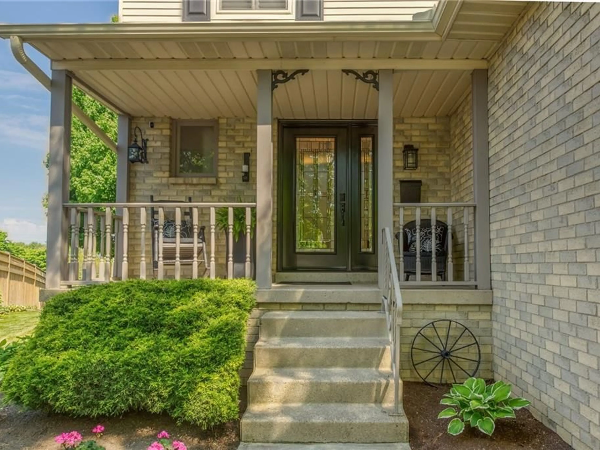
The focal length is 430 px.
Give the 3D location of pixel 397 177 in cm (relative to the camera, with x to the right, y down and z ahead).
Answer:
(133, -65, 590)

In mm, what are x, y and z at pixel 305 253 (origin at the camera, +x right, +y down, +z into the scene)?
(83, 390, 5945)

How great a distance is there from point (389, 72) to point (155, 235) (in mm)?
2971

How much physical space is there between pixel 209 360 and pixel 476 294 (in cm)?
253

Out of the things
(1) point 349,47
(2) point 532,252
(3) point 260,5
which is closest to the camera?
(2) point 532,252

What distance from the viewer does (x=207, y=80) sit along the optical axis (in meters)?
4.72

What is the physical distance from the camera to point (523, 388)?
135 inches

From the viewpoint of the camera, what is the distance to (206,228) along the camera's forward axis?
19.7ft

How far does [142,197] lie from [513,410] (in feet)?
16.3

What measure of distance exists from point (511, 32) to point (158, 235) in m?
3.83

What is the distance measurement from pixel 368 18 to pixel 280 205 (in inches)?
100

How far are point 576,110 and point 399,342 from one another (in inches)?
74.3

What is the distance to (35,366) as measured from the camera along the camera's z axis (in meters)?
3.08

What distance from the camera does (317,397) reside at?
10.6 feet

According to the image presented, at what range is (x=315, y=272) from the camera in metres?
5.66

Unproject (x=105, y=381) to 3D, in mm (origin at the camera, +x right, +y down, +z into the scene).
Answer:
(-1321, 1066, 2970)

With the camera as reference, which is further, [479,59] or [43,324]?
[479,59]

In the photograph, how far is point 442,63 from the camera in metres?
4.21

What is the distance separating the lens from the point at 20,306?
9.19m

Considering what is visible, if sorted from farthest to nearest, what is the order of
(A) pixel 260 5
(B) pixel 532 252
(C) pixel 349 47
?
(A) pixel 260 5
(C) pixel 349 47
(B) pixel 532 252

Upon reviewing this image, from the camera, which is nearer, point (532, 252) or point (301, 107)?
point (532, 252)

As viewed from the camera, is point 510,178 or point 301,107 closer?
point 510,178

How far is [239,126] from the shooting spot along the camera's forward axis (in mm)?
6092
